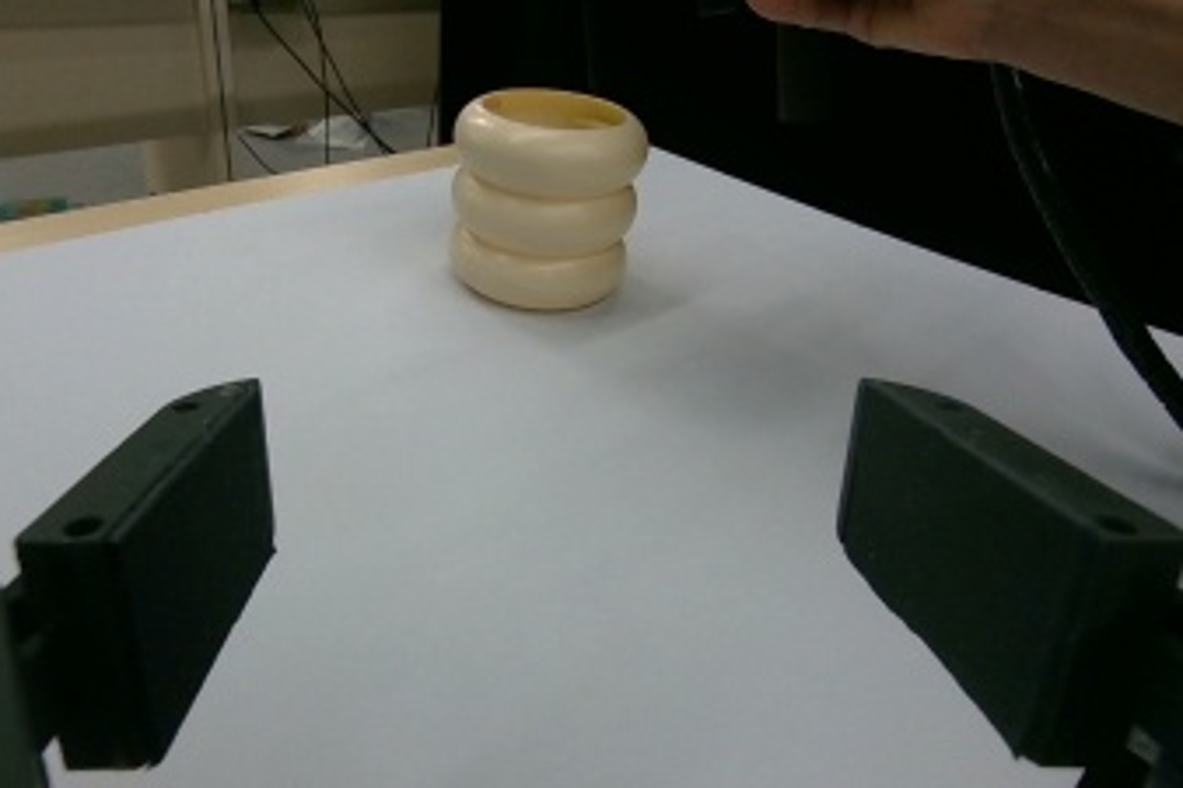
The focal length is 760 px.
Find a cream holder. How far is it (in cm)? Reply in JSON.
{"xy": [551, 145], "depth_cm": 36.5}
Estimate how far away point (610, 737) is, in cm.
21.7
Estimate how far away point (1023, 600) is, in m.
0.073
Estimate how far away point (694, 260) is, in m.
0.497
